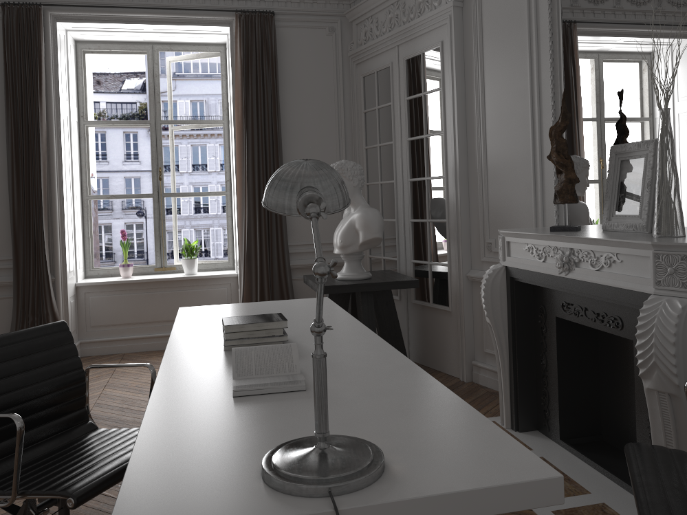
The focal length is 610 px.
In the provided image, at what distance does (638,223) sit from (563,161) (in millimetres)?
515

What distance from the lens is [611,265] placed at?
2.58 meters

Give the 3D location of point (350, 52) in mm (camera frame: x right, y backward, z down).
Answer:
(65, -5583, -1924)

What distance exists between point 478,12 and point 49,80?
3.62 m

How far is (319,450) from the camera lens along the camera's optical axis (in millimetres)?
1353

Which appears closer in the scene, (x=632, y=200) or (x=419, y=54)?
(x=632, y=200)

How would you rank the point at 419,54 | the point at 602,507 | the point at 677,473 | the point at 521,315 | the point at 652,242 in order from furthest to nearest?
the point at 419,54 → the point at 521,315 → the point at 602,507 → the point at 652,242 → the point at 677,473

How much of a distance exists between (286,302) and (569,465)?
1.74 metres

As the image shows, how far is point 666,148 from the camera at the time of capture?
2.44 m

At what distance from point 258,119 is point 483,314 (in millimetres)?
2695

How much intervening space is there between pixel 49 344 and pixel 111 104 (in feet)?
23.4

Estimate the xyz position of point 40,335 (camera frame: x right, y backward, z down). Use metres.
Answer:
(-1.10, -2.24, 0.28)

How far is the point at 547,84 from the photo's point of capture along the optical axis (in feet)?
12.0

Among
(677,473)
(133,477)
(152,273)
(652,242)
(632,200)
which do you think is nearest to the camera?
(133,477)

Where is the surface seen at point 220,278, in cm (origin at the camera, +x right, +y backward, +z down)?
(-120, -598, 20)

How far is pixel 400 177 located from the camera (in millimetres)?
5050

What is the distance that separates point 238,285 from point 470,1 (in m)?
3.23

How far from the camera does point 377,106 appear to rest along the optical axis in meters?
5.29

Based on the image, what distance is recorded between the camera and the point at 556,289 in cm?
302

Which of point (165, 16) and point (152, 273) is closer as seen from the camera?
point (165, 16)

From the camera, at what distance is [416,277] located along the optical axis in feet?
16.4

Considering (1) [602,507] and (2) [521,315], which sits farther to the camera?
(2) [521,315]

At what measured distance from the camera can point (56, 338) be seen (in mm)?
2289
